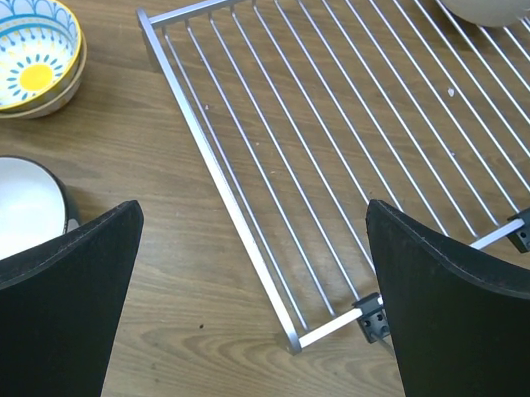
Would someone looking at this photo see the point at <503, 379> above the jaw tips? No
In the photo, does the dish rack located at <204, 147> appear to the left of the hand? Yes
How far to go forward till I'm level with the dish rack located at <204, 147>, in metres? 0.107 m
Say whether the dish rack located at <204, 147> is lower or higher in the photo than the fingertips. Higher
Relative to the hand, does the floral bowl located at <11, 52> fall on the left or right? Left
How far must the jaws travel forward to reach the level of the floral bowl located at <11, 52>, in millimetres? 245 mm
